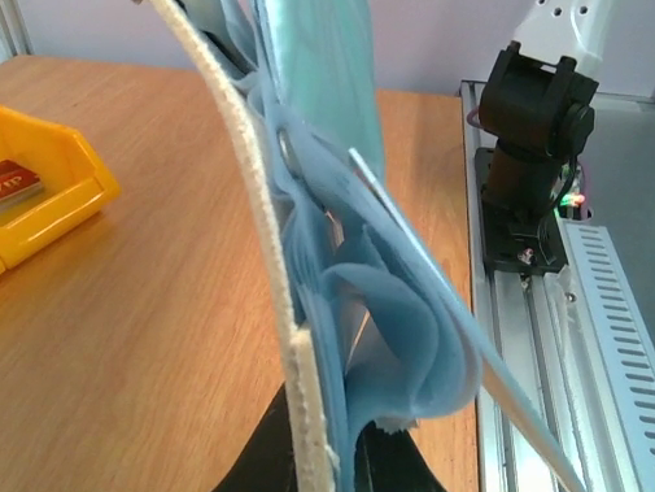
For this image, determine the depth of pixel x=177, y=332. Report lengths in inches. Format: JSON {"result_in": 14.9}
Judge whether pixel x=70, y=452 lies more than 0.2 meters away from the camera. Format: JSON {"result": true}
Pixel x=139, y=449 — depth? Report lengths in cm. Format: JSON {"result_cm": 31.1}
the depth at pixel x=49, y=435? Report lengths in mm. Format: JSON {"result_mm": 316}
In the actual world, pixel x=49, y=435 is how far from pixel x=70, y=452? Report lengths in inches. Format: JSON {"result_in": 0.8}
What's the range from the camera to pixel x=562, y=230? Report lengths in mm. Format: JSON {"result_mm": 478}
